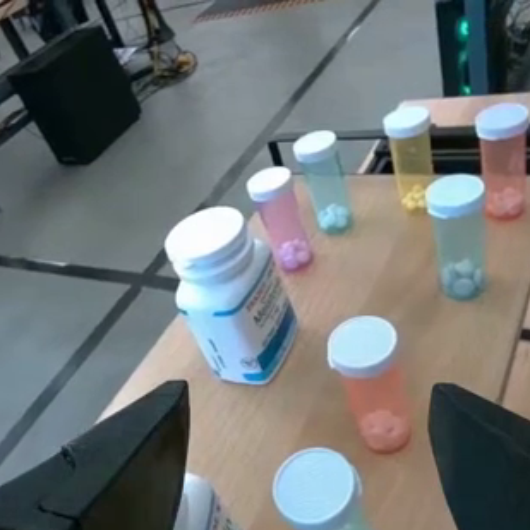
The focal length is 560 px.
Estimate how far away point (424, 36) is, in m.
3.008
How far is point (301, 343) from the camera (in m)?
0.302
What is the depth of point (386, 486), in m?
0.229
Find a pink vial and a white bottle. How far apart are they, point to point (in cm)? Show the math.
Pink vial: at (271, 194), depth ~ 31.8 cm
White bottle: at (234, 302), depth ~ 25.3 cm
Gap across the image ~ 6.5 cm
Depth gap = 31.8 - 25.3 = 6.5 cm
Total distance = sqrt(gap across the image**2 + depth gap**2) = sqrt(6.5**2 + 6.5**2) = 9.2 cm
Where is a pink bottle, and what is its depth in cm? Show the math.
Location: (503, 119)
Edge pixels: (502, 103), (502, 218)
Span in pixels = 218 - 103 = 115 px
Real span ~ 6.4 cm
Depth = focal length * real span / span in pixels = 560 * 6.4 / 115 = 31.2 cm
